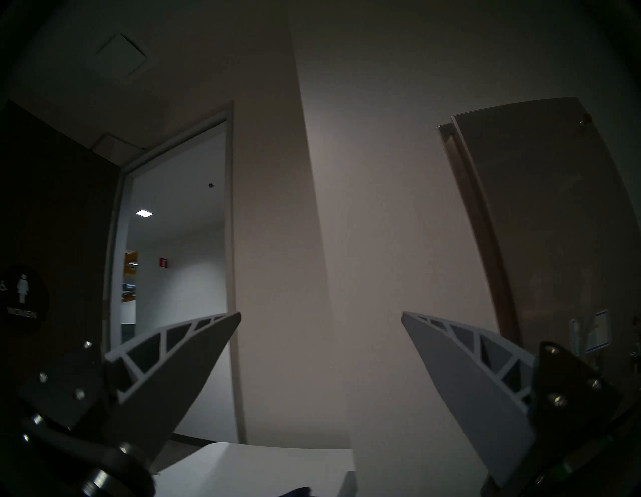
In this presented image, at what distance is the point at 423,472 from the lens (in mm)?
350

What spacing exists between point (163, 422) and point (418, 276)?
0.43m

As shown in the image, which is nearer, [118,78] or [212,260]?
[118,78]

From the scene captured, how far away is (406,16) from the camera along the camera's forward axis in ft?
1.92

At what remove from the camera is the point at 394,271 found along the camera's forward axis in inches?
17.68

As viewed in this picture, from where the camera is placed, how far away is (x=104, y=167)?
1238 millimetres

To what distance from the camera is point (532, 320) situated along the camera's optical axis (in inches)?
12.32

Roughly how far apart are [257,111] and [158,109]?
820 millimetres

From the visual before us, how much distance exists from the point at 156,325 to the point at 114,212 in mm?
2261

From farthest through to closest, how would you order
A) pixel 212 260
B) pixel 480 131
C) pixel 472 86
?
pixel 212 260 → pixel 472 86 → pixel 480 131

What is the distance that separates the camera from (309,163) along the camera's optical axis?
880 millimetres

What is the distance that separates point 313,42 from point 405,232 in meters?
0.67

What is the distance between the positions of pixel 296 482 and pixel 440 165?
0.73 m

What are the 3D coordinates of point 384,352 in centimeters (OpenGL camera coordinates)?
(11.6, -18.2, -42.3)

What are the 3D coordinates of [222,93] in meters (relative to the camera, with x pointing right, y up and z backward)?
(-0.513, 0.826, -1.181)

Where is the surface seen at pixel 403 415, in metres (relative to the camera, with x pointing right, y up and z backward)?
(0.144, -0.286, -0.387)

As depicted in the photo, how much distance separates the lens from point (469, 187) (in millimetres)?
416

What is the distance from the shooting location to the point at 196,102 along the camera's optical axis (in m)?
1.25

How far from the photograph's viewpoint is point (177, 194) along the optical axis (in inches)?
92.47

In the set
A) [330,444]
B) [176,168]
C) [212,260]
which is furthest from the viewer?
[212,260]

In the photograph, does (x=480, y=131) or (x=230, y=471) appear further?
(x=230, y=471)

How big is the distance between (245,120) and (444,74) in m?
0.86
